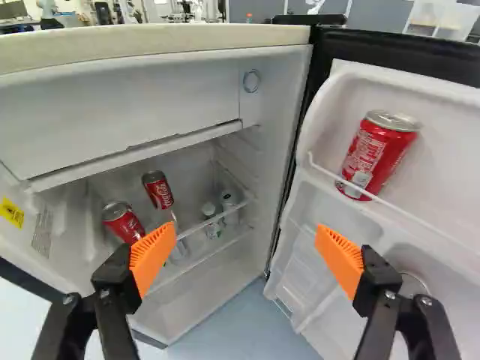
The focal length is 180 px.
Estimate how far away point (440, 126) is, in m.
0.181
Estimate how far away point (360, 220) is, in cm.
27.7
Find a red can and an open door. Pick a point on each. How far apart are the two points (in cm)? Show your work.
Red can: at (375, 157), depth ≈ 19.6 cm
Open door: at (442, 203), depth ≈ 20.0 cm
Difference across the image ≈ 9.8 cm
Depth difference = 20.0 − 19.6 = 0.4 cm
Straight-line distance = √(difference across the image² + depth difference²) = √(9.8² + 0.4²) = 9.8 cm
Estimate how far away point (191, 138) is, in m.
0.325
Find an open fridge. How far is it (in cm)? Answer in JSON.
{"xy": [136, 90], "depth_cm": 22.9}
